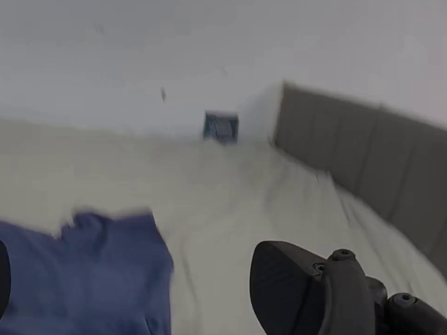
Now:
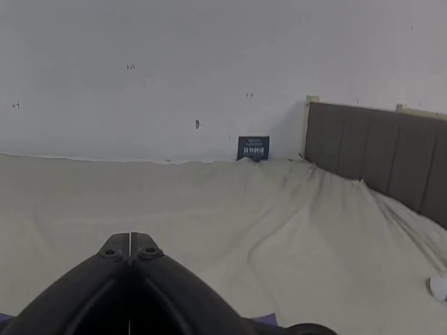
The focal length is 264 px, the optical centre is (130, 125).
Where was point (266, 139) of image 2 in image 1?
[234, 118]
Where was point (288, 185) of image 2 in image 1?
[248, 169]
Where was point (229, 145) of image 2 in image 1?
[196, 121]
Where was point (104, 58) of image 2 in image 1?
[74, 20]
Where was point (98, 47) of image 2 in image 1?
[68, 8]
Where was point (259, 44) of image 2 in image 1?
[238, 21]
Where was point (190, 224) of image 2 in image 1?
[128, 198]
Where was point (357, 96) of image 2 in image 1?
[337, 88]
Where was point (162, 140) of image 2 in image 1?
[126, 109]
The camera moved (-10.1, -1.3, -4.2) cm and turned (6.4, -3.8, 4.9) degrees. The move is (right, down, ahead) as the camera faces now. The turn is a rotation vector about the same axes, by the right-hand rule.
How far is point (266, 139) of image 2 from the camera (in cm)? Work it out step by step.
In image 1: (234, 118)
Lens distortion: too large to triangulate
Depth by eye ≈ 129.8 cm
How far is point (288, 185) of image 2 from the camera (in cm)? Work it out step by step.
In image 1: (248, 169)
Lens distortion: too large to triangulate
Depth by eye ≈ 83.4 cm
